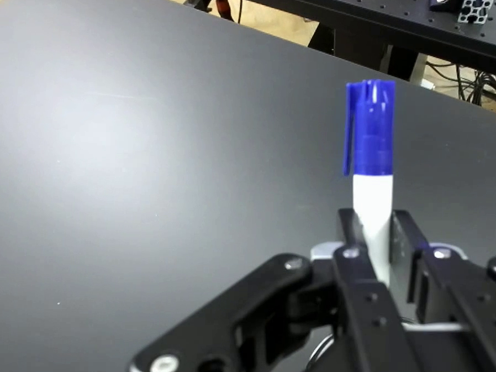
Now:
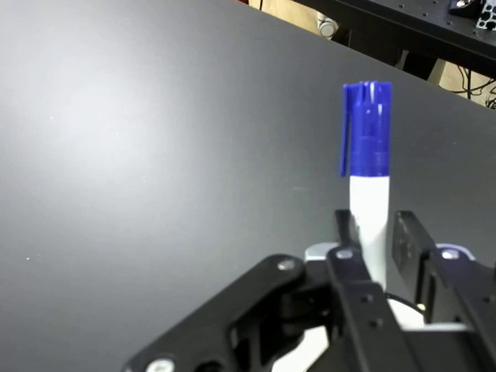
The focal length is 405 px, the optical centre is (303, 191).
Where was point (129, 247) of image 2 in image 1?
[148, 280]
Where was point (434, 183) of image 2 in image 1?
[430, 186]
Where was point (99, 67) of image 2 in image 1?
[94, 101]
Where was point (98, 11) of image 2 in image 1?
[84, 42]
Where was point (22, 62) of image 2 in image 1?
[18, 102]
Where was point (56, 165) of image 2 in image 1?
[67, 205]
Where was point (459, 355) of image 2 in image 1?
on the gripper
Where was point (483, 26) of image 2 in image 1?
[464, 20]
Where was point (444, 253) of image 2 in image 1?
on the gripper
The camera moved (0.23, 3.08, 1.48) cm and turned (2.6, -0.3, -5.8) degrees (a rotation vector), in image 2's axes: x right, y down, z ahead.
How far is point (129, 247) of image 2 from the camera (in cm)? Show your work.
Same point in image 1: (148, 280)
Lens distortion: small
Without the rotation = (148, 280) rotated by (-2.6, 0.3, 5.8) degrees = (140, 283)
Shift in y = 283 - 247 = 36 px
Pixels from centre = 283 - 191 = 92 px
Depth = (focal length * move down - pixels from centre * move ahead) / shift = (405 * 3.08 - 92 * 1.48) / 36 = (1247.4 - 136.16) / 36 = 1111.24 / 36 = 30.9 cm
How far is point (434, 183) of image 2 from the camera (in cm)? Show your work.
Same point in image 1: (430, 186)
Lens distortion: small
Without the rotation = (430, 186) rotated by (-2.6, 0.3, 5.8) degrees = (431, 217)
Shift in y = 217 - 183 = 34 px
Pixels from centre = 217 - 191 = 26 px
Depth = (focal length * move down - pixels from centre * move ahead) / shift = (405 * 3.08 - 26 * 1.48) / 34 = (1247.4 - 38.48) / 34 = 1208.92 / 34 = 35.6 cm
